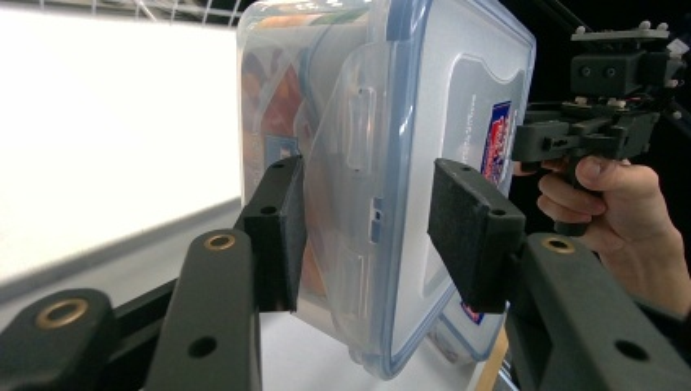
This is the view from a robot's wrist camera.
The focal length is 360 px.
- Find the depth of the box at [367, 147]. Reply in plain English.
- In this image, the depth of the box at [367, 147] is roughly 11.4 cm.
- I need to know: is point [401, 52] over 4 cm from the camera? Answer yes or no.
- yes
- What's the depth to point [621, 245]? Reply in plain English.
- The depth of point [621, 245] is 28.8 cm.
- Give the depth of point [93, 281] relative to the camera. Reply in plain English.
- The estimated depth of point [93, 281] from the camera is 29.1 cm.
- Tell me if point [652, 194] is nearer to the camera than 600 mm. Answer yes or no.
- yes
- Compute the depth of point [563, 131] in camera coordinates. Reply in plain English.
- The range from the camera to point [563, 131] is 22.9 cm.
